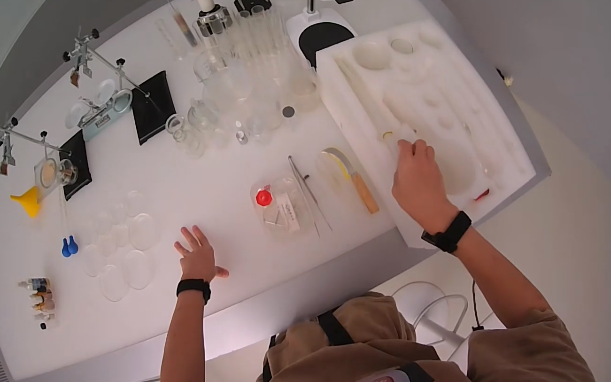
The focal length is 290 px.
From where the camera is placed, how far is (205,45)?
695 millimetres

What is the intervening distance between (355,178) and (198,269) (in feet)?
1.262

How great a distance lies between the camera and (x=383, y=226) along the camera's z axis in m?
0.616

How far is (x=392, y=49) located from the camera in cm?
54.9

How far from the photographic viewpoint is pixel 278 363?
1.584ft

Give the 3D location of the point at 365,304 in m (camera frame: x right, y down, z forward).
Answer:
(0.114, 0.217, 0.512)

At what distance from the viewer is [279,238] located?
61.4 centimetres

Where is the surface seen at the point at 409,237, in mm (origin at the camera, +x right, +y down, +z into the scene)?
(234, 102, 611)

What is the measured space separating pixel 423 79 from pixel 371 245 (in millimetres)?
372

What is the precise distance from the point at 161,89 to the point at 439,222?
77.5cm

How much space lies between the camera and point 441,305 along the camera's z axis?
4.157ft

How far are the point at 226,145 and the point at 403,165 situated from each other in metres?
0.426

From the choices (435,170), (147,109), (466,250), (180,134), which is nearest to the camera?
(466,250)

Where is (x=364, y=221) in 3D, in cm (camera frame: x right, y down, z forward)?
(12.8, 6.6, 62.0)

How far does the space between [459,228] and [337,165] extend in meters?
0.346

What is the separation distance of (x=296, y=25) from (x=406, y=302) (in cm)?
121.9

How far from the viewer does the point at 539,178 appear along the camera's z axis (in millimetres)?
651

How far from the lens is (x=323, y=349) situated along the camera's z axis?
39.1 centimetres

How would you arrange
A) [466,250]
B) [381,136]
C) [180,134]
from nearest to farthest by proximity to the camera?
1. [466,250]
2. [381,136]
3. [180,134]

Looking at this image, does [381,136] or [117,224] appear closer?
[381,136]

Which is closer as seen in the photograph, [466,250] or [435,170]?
[466,250]

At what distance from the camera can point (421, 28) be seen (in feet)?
1.847

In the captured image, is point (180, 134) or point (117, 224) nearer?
point (180, 134)
